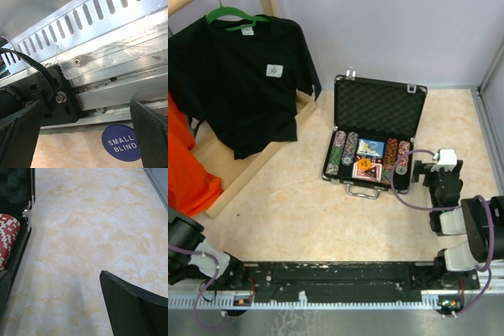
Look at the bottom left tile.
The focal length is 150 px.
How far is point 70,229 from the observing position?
0.268 m

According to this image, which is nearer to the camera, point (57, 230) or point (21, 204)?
point (21, 204)

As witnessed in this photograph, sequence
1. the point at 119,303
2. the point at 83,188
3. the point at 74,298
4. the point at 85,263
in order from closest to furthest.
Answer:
1. the point at 119,303
2. the point at 74,298
3. the point at 85,263
4. the point at 83,188

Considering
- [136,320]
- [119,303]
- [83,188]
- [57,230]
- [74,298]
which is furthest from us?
[83,188]

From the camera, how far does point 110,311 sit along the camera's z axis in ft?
0.413

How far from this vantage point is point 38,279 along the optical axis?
0.208 m

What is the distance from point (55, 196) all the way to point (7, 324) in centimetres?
24.9

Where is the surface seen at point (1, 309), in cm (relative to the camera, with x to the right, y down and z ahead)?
(-6.8, 4.8, 11.5)

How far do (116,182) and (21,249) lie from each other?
11.10 inches

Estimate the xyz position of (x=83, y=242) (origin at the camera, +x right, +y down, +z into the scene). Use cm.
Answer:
(-0.1, -1.6, 25.8)

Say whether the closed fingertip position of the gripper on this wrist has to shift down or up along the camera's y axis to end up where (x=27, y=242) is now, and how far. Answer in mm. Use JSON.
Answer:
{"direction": "up", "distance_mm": 37}

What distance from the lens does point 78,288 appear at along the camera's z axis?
214mm

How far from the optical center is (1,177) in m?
0.196

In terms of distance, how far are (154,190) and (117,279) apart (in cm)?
32.9

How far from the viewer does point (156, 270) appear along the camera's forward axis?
0.255 metres

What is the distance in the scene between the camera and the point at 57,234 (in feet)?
0.844

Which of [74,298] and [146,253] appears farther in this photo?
[146,253]

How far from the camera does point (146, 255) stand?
0.269m

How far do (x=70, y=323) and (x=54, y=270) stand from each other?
7.5cm

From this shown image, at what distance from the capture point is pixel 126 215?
0.314m

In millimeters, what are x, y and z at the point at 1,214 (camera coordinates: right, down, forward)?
(-115, -53, 197)

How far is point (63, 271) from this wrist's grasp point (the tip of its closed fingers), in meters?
0.077

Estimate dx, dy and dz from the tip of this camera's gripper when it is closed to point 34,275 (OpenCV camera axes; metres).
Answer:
(-0.045, 0.013, 0.064)

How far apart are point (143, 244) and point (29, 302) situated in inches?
8.26

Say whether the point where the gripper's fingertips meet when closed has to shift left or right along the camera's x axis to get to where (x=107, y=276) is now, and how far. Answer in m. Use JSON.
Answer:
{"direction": "right", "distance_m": 0.047}

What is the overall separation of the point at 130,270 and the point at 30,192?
18.9cm

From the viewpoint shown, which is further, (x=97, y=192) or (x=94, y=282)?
(x=97, y=192)
